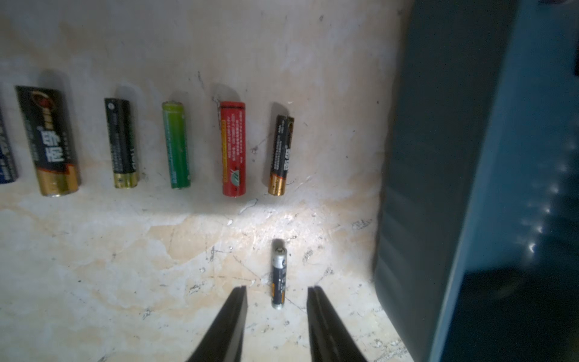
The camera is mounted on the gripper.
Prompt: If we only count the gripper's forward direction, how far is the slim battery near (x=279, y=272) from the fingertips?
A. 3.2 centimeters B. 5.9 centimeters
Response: A

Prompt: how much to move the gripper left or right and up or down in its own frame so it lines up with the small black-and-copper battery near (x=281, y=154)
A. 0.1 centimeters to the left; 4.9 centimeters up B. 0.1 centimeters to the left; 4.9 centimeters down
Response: A

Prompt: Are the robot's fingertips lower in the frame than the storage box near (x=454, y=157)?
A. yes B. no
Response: A

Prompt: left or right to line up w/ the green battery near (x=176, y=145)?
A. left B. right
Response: A

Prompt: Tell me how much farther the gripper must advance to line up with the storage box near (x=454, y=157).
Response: 0.8 centimeters

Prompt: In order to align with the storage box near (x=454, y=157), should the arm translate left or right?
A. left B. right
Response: B

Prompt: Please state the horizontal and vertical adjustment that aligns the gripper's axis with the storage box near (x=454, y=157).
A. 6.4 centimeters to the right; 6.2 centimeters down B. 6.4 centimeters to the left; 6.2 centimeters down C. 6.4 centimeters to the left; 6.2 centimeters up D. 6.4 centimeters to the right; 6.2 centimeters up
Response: D

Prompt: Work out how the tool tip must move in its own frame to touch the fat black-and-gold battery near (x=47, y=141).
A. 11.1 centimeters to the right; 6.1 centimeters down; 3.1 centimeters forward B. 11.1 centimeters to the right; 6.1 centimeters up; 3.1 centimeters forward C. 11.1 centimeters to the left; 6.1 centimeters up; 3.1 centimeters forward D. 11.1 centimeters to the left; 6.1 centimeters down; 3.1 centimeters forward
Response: C

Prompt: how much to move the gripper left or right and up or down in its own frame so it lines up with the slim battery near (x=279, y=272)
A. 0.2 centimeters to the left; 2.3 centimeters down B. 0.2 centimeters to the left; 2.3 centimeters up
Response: A

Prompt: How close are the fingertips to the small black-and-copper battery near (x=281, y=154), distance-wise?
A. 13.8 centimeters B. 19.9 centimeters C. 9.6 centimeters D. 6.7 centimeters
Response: D

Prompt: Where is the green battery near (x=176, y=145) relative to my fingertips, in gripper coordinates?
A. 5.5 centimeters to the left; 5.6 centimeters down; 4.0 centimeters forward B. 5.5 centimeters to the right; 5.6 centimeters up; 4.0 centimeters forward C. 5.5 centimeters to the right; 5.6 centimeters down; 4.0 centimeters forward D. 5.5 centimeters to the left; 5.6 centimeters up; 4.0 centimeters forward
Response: D

